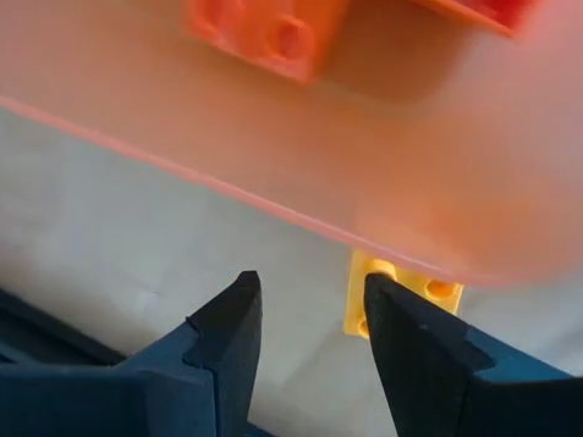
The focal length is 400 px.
Prompt: How far is the surface at (193,319) away from the surface at (269,231), in cm? No need to be exact.
Response: 6 cm

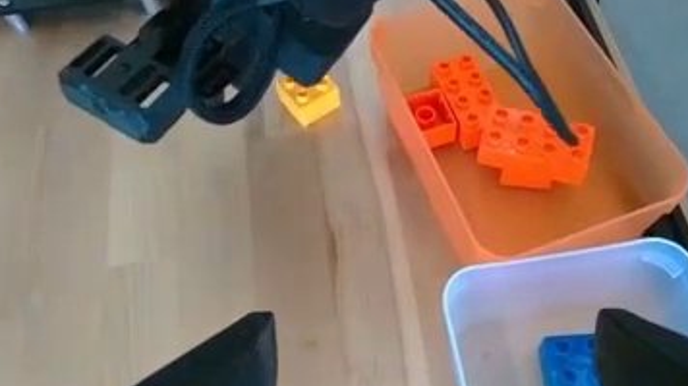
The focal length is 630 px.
Prompt: How far is the orange tub seen at (617,163) away from the surface at (404,307), in cm? No need to be exact.
Response: 16 cm

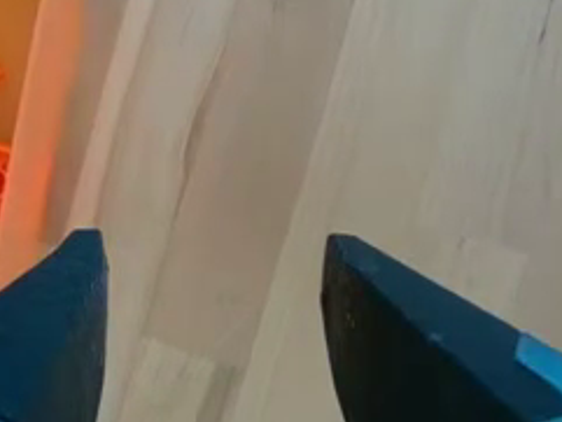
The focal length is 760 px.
Prompt: How far is the surface at (26,171) away from the surface at (255,222), in cm? No need to be exact.
Response: 10 cm

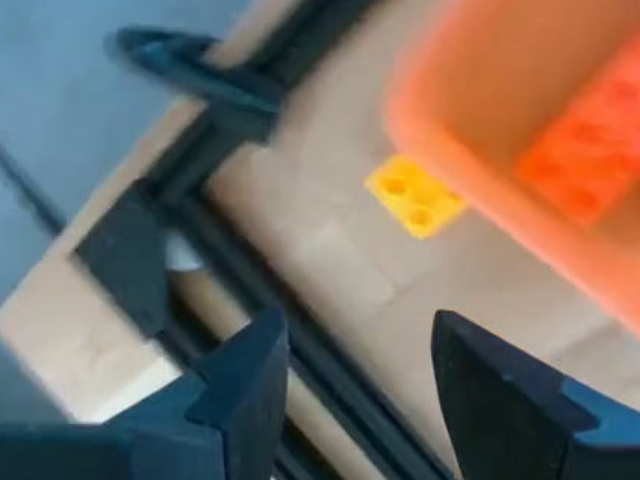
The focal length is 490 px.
Prompt: How far is the surface at (536,64) away from the yellow block seen at (415,196), in cm? No need to be exact.
Response: 6 cm

